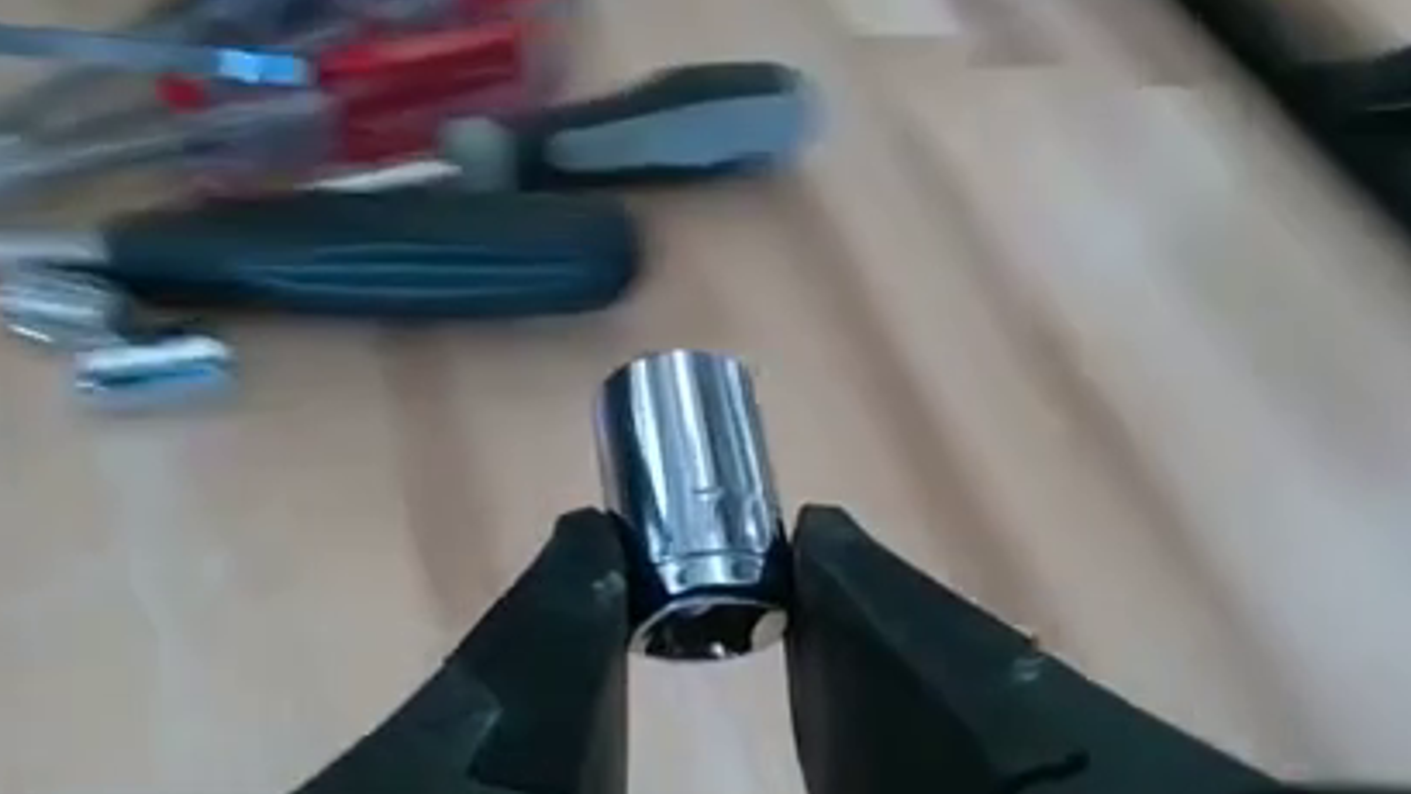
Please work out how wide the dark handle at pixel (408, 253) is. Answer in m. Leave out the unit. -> 0.027
